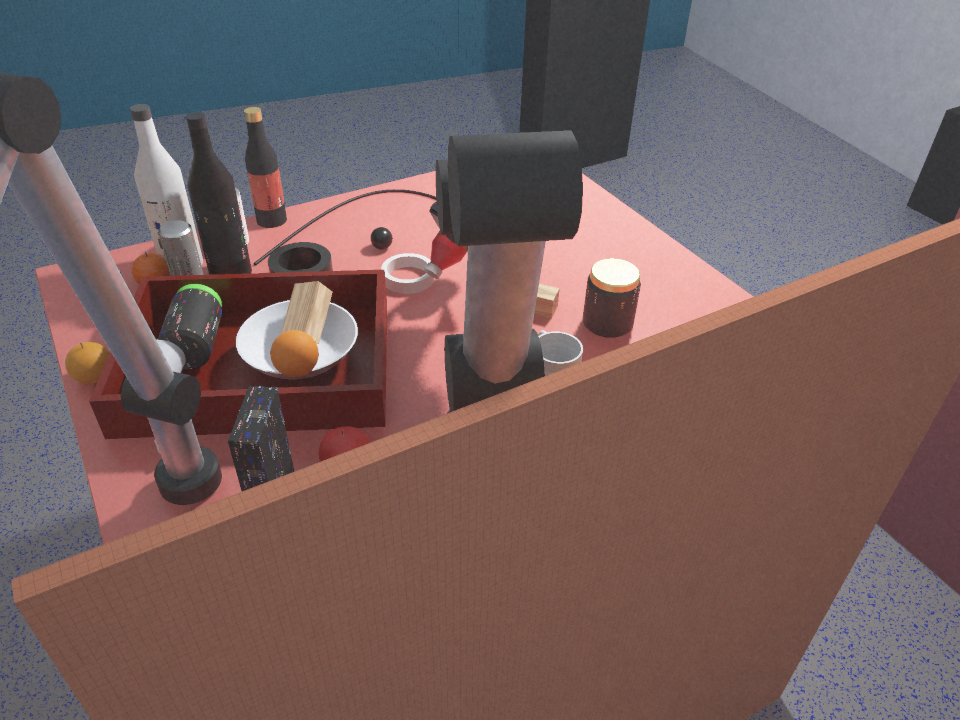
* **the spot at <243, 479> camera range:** 0.94 metres.
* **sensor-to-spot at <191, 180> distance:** 1.30 metres.
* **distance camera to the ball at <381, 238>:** 1.49 metres.
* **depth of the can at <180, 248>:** 1.31 metres.
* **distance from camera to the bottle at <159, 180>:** 1.32 metres.
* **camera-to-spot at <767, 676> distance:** 1.59 metres.
